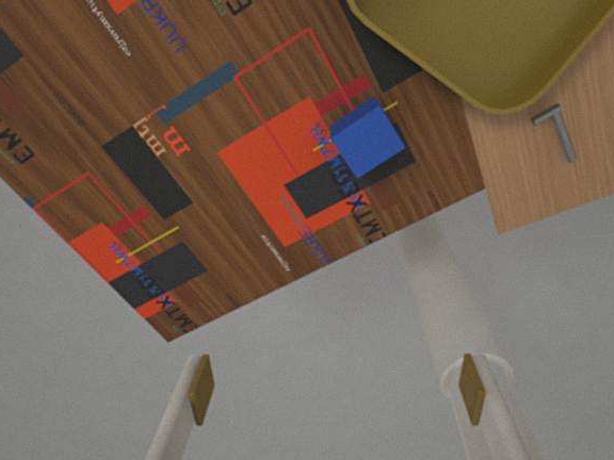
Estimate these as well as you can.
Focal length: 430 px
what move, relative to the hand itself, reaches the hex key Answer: 20.3 centimetres right; 0.8 centimetres up; 29.5 centimetres forward
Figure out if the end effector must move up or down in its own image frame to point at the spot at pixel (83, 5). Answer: Up
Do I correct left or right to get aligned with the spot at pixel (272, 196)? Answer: Left
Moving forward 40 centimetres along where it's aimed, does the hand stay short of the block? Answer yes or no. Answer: No
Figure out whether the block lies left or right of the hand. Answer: Right
